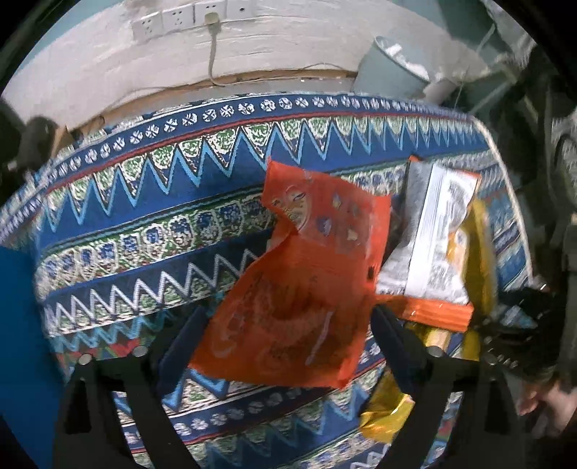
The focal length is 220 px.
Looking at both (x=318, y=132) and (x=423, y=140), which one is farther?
(x=423, y=140)

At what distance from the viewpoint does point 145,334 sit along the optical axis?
0.354 feet

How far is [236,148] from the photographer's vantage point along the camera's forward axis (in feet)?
0.466

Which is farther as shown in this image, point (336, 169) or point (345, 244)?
point (336, 169)

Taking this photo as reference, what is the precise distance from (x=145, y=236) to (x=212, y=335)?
0.245 ft

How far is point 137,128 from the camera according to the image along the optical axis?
11.8 centimetres

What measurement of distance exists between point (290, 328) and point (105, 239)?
13.1 cm

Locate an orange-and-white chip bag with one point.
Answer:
(432,231)

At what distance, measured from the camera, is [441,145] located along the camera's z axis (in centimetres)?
19.9

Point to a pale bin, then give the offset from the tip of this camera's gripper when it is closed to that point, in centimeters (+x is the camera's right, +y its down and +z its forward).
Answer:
[389,68], offset (29.7, -54.0, 31.0)

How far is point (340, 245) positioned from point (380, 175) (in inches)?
3.74

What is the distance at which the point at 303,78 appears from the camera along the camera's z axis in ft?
2.147

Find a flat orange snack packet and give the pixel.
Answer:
(299, 299)

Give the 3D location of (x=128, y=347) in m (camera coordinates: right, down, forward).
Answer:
(-0.099, 0.065, 0.101)

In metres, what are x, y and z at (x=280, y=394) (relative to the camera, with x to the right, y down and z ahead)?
(-0.004, 0.103, 0.125)

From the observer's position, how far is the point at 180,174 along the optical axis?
5.14 inches

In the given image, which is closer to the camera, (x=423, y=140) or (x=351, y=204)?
(x=351, y=204)

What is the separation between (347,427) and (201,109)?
26.6 cm

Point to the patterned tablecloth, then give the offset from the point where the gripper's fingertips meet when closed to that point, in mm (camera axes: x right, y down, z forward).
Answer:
(144, 187), offset (-96, -72, -7)

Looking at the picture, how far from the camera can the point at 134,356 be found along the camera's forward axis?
63 mm

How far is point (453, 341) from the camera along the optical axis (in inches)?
6.44
